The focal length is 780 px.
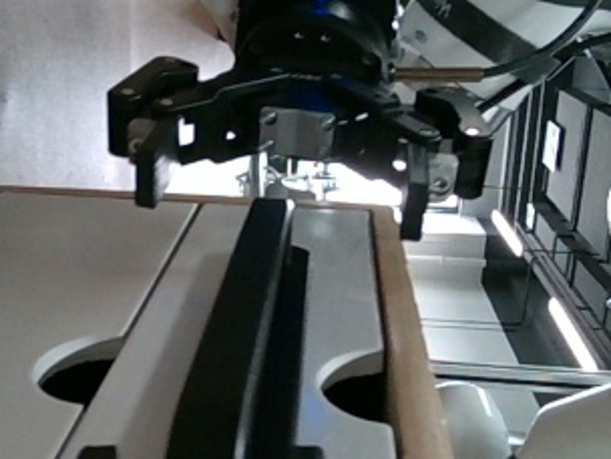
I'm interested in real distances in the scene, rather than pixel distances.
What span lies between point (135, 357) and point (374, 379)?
0.073 metres

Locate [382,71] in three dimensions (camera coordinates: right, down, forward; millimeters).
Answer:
(32, -67, 332)

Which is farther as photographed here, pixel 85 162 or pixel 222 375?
pixel 85 162

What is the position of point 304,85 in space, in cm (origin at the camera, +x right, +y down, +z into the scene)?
(-0.1, -6.0, 32.3)

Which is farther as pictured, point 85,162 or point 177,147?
point 85,162

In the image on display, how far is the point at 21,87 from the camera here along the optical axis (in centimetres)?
42.5

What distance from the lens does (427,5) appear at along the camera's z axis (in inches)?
18.86

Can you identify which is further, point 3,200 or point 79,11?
point 79,11

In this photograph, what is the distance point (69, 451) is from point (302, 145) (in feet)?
0.566

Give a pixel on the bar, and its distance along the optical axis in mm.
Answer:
(244,371), 167 mm

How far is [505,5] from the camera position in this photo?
1.494ft

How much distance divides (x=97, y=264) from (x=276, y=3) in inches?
5.48

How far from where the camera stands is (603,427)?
2.187ft

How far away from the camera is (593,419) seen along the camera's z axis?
67.6 centimetres

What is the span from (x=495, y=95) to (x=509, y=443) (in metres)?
0.403

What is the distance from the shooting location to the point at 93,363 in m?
0.240

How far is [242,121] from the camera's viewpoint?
0.323 meters

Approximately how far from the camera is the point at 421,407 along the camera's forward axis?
0.214 metres
